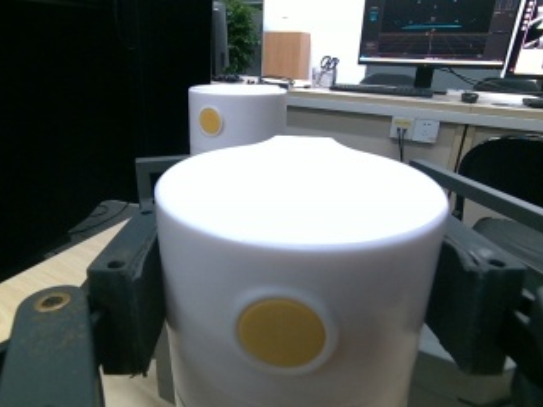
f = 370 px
Which one is more in the foreground, the point at x=436, y=136 or the point at x=77, y=316? the point at x=77, y=316
Which one is more in the foreground, the point at x=509, y=111 or the point at x=496, y=87? the point at x=509, y=111
Which one is more in the foreground, the point at x=206, y=245 or the point at x=367, y=150? the point at x=206, y=245
Range to the point at x=146, y=301 (m)? 0.08 metres
